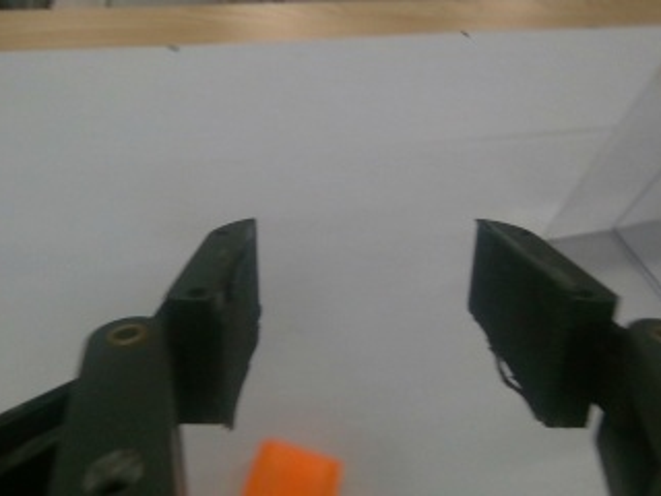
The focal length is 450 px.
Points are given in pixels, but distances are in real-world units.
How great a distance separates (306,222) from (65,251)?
0.099 metres

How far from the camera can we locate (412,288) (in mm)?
181

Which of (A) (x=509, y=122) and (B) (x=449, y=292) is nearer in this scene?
(B) (x=449, y=292)

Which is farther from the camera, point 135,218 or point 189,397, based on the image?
point 135,218

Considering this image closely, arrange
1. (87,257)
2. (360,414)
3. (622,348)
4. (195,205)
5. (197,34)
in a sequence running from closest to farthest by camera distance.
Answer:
(622,348)
(360,414)
(87,257)
(195,205)
(197,34)

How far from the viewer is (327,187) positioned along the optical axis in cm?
21.3

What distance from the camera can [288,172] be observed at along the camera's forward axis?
0.712 feet

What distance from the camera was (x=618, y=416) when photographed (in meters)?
0.067

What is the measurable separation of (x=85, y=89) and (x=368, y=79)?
16.2 centimetres

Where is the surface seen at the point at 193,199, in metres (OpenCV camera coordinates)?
(-0.062, -0.022, 0.201)

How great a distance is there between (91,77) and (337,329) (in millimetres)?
206

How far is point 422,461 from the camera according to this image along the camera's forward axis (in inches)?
5.54

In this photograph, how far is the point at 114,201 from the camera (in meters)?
0.195

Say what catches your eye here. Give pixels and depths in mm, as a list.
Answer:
- highlighter [296, 468]: 122 mm

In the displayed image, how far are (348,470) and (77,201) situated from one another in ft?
0.514

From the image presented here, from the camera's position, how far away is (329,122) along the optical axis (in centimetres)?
24.4

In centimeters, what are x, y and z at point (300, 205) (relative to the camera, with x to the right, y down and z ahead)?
(-1.4, -1.9, 20.4)

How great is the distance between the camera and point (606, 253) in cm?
19.8
